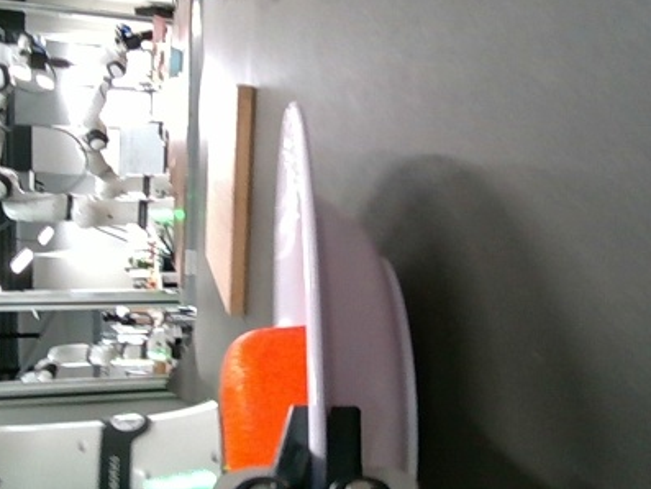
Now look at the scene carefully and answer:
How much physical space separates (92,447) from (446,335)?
66.6 cm

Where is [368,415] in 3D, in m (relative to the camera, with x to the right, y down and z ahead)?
(0.011, 0.045, 0.167)

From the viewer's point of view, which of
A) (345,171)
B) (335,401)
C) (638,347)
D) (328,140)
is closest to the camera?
(638,347)

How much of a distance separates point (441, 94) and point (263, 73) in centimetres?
38.8

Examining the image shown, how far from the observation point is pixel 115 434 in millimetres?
775

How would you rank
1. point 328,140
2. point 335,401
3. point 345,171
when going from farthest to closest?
1. point 328,140
2. point 345,171
3. point 335,401

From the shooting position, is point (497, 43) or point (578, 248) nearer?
point (578, 248)

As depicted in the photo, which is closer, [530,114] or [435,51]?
[530,114]

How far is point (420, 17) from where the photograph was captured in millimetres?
234

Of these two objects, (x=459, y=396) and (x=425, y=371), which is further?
(x=425, y=371)

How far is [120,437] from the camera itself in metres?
0.77

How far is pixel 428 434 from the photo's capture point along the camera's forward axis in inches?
8.58

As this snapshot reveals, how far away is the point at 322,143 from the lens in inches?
14.42

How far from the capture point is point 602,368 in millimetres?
136

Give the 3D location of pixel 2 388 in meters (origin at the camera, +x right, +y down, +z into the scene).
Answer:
(-0.682, 0.303, 1.374)

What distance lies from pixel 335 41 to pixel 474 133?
0.18 metres

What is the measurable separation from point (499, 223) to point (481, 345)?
37 millimetres

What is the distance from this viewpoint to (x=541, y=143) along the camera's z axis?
0.16 meters

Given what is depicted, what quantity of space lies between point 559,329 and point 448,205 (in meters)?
0.07

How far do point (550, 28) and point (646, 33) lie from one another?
34mm

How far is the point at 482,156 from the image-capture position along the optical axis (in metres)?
0.19

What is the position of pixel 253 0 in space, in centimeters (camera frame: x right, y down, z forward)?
(-7.4, -25.2, 65.4)

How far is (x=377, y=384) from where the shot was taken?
6.78 inches
